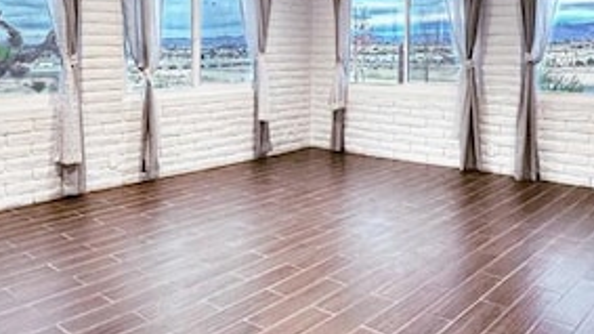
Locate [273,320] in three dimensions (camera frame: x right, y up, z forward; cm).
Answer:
(-11, -73, 286)

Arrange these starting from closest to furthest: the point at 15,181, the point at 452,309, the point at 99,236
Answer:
the point at 452,309, the point at 99,236, the point at 15,181

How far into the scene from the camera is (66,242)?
400cm

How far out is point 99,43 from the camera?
5374 millimetres

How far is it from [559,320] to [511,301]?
0.26m

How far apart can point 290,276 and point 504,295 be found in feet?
3.79

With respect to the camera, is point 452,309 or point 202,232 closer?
point 452,309

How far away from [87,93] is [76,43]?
464 millimetres

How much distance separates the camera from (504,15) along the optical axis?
5.89 metres

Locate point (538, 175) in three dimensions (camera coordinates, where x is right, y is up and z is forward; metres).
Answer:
(2.35, -0.07, 5.81)

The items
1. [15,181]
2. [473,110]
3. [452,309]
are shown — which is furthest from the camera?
[473,110]

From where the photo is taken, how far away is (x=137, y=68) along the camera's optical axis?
5.73m

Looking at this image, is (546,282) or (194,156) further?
(194,156)

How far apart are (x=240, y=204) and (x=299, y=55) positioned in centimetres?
310

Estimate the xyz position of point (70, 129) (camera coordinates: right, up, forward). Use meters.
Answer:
(-1.96, 0.33, 5.12)

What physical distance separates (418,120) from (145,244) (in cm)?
385

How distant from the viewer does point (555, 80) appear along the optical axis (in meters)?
5.73

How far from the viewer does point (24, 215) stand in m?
4.68

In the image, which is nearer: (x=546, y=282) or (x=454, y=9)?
(x=546, y=282)

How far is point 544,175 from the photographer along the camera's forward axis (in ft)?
19.0

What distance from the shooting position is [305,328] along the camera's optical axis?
2780 mm

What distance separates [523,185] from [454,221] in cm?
151

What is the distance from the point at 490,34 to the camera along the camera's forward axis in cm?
601
